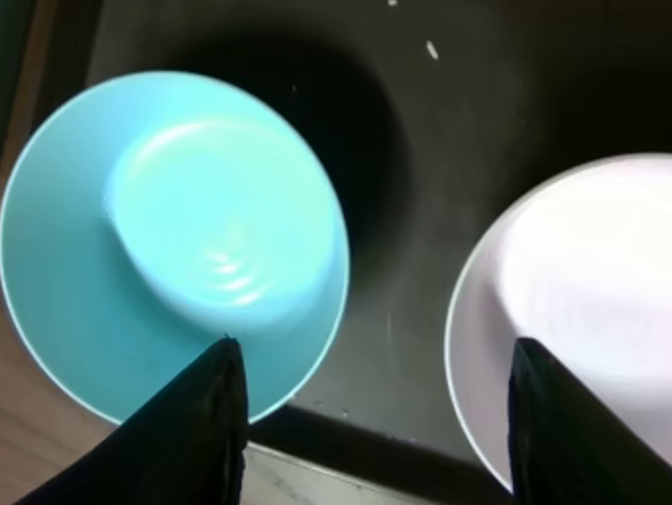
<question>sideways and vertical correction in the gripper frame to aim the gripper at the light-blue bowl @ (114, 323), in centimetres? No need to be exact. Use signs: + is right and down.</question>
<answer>(-10, 8)</answer>
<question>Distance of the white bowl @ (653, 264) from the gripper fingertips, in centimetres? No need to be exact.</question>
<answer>17</answer>
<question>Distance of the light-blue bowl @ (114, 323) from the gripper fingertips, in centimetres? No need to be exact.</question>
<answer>17</answer>
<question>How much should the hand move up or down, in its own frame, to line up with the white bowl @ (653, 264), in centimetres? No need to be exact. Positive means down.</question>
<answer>6</answer>
